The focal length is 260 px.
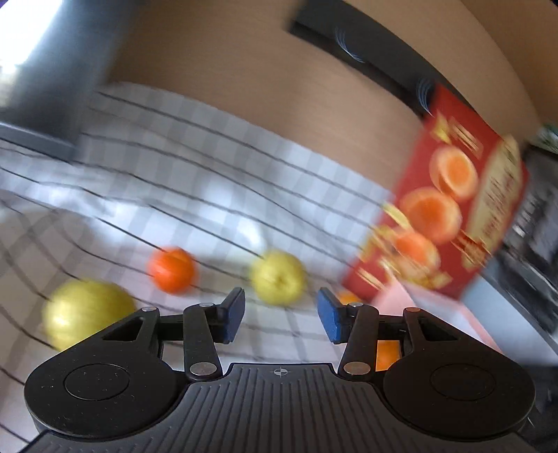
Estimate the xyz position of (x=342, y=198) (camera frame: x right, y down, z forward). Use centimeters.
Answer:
(9.7, -4.8, 39.0)

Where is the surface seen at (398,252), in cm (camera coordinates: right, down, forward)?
(17.3, 3.3, 35.1)

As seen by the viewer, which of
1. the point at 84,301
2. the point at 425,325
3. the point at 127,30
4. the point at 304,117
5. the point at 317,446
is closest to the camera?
the point at 317,446

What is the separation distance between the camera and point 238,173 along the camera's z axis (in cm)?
33.3

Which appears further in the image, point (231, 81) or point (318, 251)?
point (318, 251)

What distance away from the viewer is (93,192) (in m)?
0.241

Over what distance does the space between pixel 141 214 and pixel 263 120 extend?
19.6 cm

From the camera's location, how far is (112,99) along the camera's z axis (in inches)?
10.05

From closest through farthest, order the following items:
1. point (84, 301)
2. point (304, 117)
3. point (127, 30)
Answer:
point (84, 301) < point (127, 30) < point (304, 117)

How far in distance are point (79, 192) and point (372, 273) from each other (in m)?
0.409

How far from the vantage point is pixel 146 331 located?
0.074m

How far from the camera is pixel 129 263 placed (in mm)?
232

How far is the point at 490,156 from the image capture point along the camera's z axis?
0.965ft

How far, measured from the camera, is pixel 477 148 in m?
0.292

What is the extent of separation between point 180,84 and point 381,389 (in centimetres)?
36.0

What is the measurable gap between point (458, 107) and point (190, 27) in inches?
15.30

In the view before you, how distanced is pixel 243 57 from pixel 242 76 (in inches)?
1.05

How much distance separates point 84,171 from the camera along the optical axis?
9.69 inches

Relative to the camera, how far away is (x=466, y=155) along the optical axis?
0.968ft

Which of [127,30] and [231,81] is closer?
[127,30]

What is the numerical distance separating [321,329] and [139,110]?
35.2 cm

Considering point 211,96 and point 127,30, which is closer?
point 127,30

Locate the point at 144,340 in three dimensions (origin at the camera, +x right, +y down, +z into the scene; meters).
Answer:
(-0.042, 0.035, 0.069)
